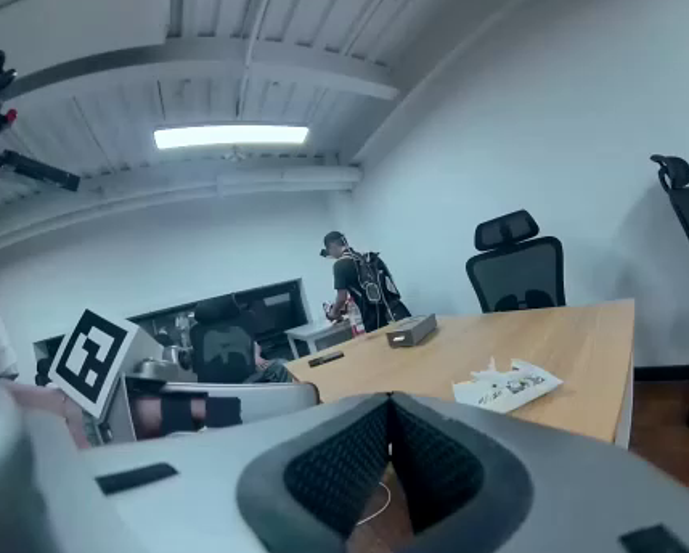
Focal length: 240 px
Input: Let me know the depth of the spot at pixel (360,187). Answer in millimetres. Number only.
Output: 3120
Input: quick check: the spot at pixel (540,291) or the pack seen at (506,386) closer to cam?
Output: pack seen at (506,386)
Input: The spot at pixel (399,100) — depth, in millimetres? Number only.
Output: 1978
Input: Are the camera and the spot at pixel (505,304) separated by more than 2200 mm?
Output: No.
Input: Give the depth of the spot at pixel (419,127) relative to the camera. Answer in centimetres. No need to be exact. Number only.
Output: 200
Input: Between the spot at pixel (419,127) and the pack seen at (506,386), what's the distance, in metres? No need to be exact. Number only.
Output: 2.36
